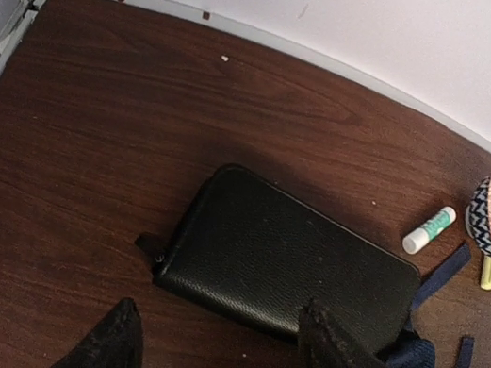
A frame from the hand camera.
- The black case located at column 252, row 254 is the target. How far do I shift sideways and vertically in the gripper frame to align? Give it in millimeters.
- In the tool frame, pointing the fingers straight at the black case located at column 252, row 254 calls for a shift of 23 millimeters to the right and 70 millimeters down.
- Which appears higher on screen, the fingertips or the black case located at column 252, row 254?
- In the picture, the black case located at column 252, row 254 appears higher than the fingertips.
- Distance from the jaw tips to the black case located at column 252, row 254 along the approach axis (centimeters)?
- 10.6 centimeters ahead.
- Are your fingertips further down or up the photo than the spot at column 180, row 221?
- In the photo, the fingertips appear further down.
